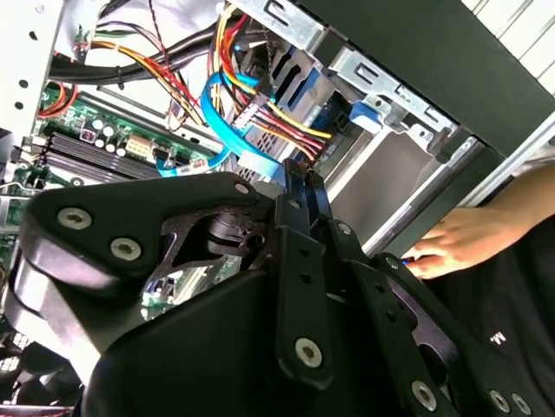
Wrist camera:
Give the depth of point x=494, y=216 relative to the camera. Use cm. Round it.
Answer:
46 centimetres
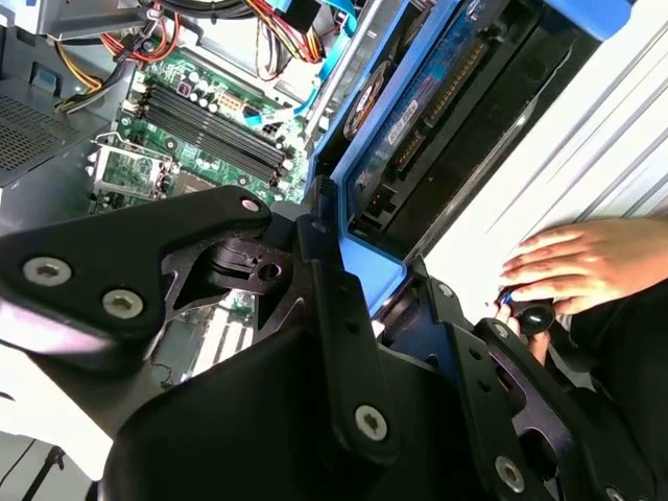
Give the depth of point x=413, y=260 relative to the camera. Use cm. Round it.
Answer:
14 centimetres
